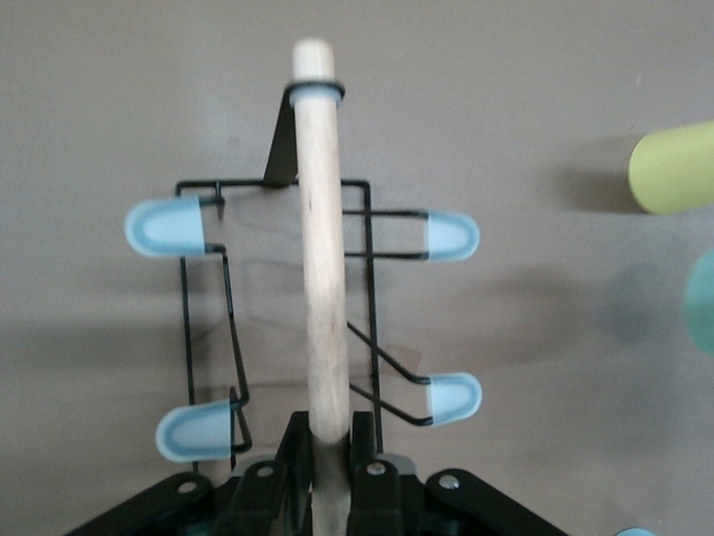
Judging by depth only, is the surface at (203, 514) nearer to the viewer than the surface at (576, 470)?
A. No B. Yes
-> B
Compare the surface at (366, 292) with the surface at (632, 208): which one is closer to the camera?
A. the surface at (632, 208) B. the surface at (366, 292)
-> B
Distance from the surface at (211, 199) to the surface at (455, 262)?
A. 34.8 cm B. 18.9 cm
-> B
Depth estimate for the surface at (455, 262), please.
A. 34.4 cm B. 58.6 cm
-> A
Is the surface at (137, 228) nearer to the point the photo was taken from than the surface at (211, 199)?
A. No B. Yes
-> B
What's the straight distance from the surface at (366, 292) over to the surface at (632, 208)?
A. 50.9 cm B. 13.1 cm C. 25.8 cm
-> C
